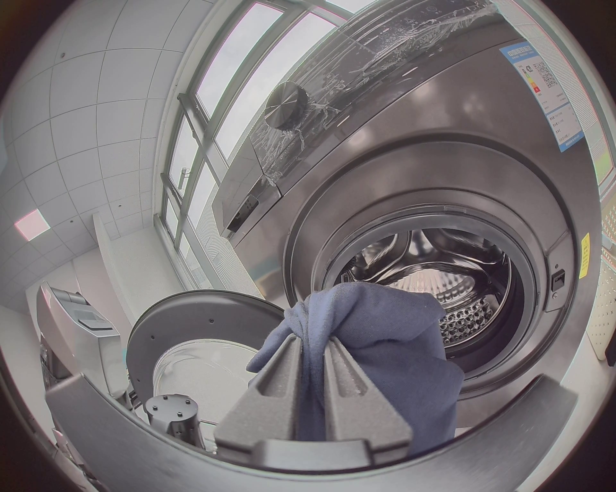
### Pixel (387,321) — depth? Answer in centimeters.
7.7 centimeters

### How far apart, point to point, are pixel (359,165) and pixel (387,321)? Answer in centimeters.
14.9 centimeters

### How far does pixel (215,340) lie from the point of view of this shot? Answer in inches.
9.3 inches

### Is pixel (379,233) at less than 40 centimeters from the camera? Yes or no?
yes

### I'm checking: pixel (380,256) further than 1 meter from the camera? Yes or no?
no

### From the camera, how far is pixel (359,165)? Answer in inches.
6.3 inches

